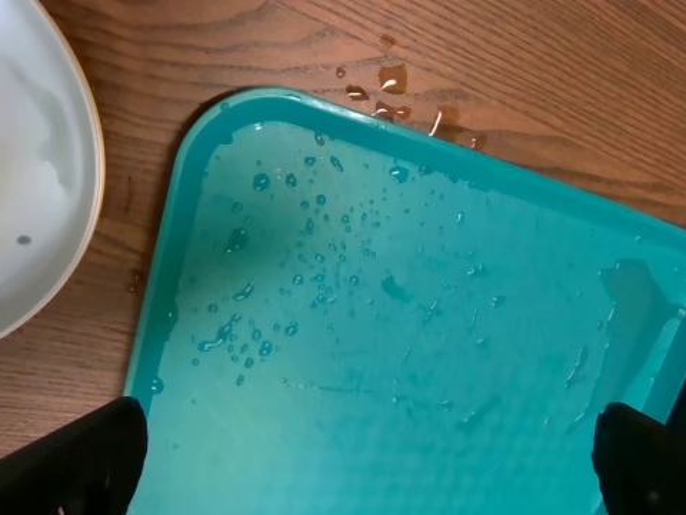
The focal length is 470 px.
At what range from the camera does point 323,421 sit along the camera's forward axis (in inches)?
11.30

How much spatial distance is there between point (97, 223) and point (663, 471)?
0.763 feet

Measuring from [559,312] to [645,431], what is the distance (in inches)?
10.48

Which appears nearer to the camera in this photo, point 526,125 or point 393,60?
point 393,60

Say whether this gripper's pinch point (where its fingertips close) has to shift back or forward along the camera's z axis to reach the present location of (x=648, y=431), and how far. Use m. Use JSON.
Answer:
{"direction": "back", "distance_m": 0.019}

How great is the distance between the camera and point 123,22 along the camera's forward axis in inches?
8.13

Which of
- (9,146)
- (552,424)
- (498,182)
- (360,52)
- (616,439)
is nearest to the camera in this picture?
(616,439)

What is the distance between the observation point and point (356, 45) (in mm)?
237

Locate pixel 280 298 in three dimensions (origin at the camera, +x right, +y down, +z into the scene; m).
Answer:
(-0.034, 0.022, 0.258)

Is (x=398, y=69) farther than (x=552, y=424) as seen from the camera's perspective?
No

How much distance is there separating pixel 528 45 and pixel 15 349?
0.315 metres

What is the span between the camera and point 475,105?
0.867 ft

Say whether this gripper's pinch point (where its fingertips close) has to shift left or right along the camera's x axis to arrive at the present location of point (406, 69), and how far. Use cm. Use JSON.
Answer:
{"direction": "right", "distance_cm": 3.0}

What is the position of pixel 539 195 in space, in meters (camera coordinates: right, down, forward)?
(0.125, -0.040, 0.288)

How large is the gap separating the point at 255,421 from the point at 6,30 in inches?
8.52

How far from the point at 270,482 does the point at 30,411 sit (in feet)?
0.449

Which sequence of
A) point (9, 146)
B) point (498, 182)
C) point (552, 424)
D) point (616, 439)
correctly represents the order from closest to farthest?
1. point (616, 439)
2. point (9, 146)
3. point (498, 182)
4. point (552, 424)

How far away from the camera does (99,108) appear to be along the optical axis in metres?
0.212

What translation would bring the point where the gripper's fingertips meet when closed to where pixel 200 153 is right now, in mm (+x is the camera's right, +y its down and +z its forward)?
(-72, -83, 129)

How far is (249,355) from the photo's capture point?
0.262m

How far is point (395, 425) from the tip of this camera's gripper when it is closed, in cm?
22.5

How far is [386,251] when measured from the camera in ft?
0.885

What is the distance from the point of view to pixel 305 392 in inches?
10.95

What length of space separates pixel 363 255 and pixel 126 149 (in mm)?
130

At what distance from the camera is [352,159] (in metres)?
0.249

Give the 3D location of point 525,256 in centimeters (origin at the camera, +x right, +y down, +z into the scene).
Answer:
(12.1, 0.0, 30.0)

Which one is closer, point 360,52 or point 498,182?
point 360,52
